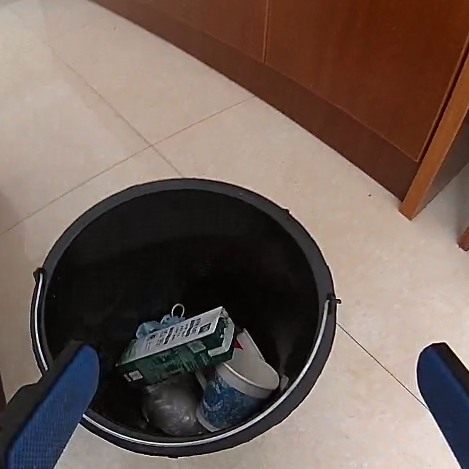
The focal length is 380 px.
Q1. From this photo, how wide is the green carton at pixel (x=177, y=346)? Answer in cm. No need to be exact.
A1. About 5 centimeters.

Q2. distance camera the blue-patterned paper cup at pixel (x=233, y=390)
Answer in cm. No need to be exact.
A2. Somewhere near 37 centimeters.

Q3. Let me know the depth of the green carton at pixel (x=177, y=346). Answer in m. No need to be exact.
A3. Its depth is about 0.38 meters.

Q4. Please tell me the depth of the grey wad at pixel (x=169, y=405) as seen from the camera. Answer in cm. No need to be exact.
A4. Depth: 41 centimeters.

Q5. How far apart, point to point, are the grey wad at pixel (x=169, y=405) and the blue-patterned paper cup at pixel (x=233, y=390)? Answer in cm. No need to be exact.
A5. Straight line: 9 centimeters.

